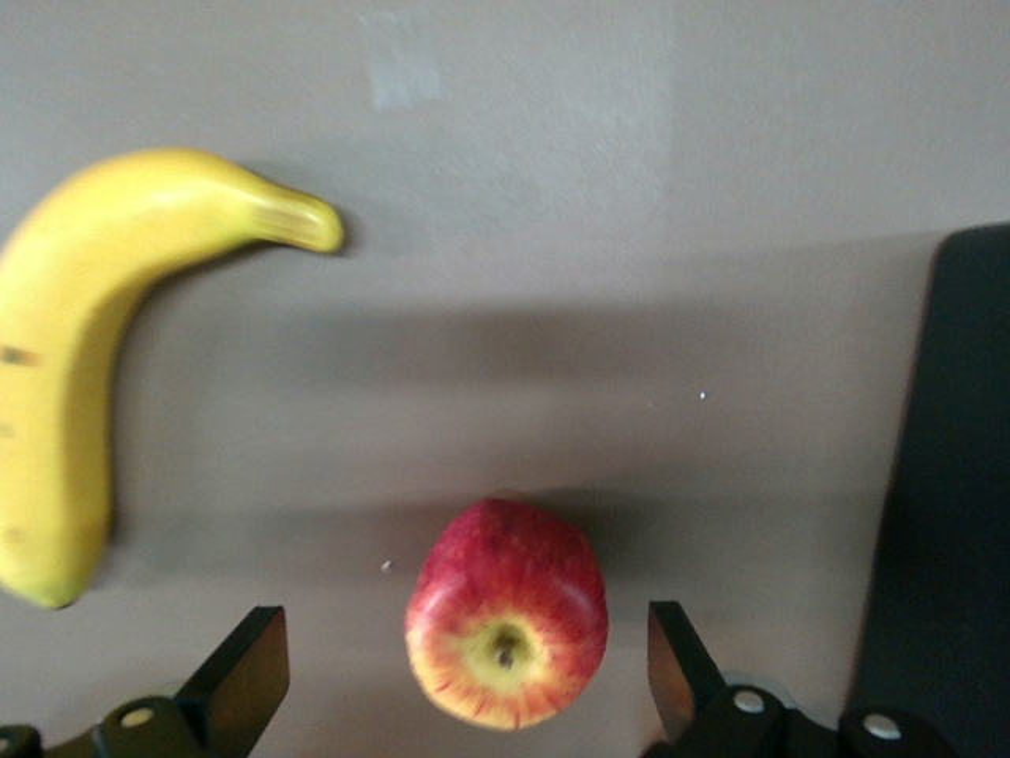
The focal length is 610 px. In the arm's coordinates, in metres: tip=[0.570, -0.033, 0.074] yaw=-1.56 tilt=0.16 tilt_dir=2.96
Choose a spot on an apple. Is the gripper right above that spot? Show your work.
Apple: at (508, 618)
Where the gripper would land: (480, 555)
Offset right in the picture ≈ 0.009 m
Offset up in the picture ≈ -0.017 m
Picture right, in the arm's axes = (cos(yaw), sin(yaw)) = (cos(-1.56), sin(-1.56)) = (0.011, -1.000)
Picture up, in the arm's axes = (-sin(yaw), cos(yaw)) = (1.000, 0.011)
Move = offset right × picture right + offset up × picture up = 0.009 × (0.011, -1.000) + (-0.017) × (1.000, 0.011) = (-0.017, -0.009) m
New position = tip + move = (0.570, -0.033) + (-0.017, -0.009) = (0.553, -0.042) m
Length of the move = √((-0.017)² + (-0.009)²) = 0.019 m
Lined up (within 0.02 m)? 0.019 < 0.02, so yes
